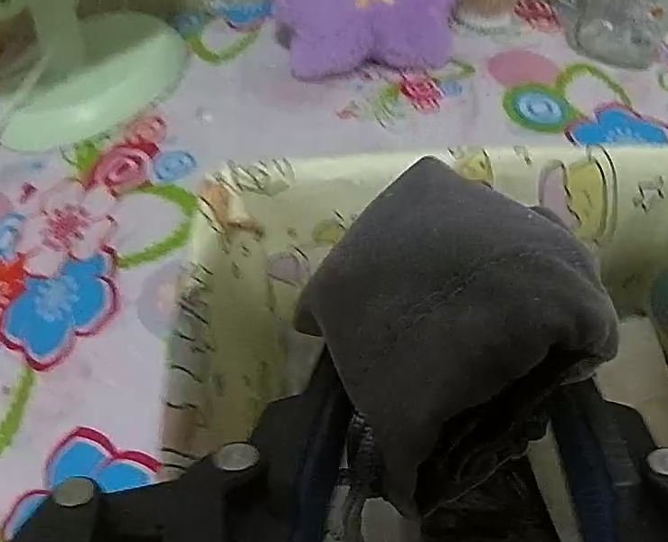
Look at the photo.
(1) What is the true 3D distance from the spot at pixel 107,414 to the spot at pixel 576,401?
Solution: Approximately 21.2 centimeters
(2) What is the true 3D distance from the spot at pixel 642,246 to the spot at pixel 101,123?
Solution: Approximately 34.1 centimeters
(3) What is the true 3D distance from the spot at pixel 239,60 to the spot at pixel 123,323?
Solution: Approximately 23.5 centimeters
(4) Is the spot at pixel 576,401 more than 4 centimeters from where the picture was taken? (yes/no)
Solution: Yes
(5) What's the depth of the spot at pixel 239,60 in this frame?
Solution: Approximately 40.4 centimeters
(6) What is the distance between the camera and the spot at pixel 123,323?
Solution: Approximately 26.4 centimeters
(7) I want to know how far the spot at pixel 101,123 is from the camera.
Solution: Approximately 35.6 centimeters
(8) Guess how far the spot at pixel 642,246 is from the lens.
Solution: Approximately 20.4 centimeters
